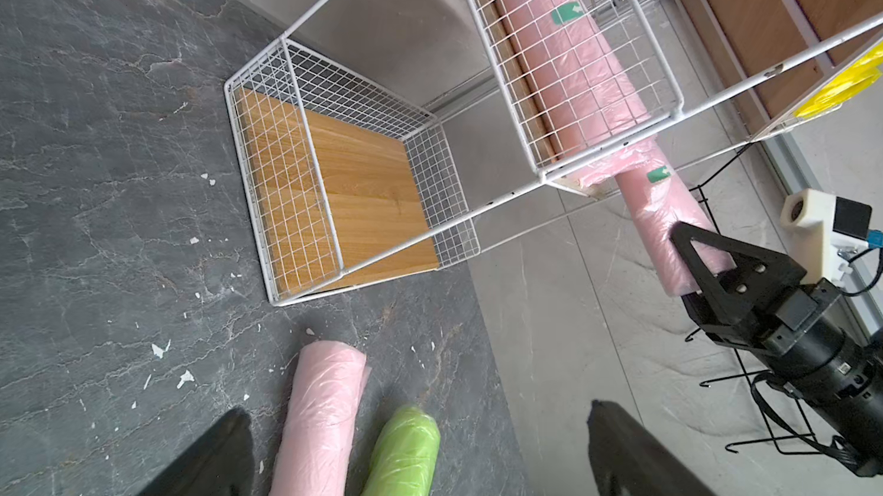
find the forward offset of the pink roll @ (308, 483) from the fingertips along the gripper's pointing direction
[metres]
about 0.095 metres
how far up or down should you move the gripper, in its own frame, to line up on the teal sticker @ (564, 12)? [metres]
up by 0.079 metres
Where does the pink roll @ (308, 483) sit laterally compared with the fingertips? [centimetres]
left by 7.6 centimetres
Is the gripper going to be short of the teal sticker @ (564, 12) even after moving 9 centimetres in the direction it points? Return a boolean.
true
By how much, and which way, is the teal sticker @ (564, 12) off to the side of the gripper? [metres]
right by 0.085 metres
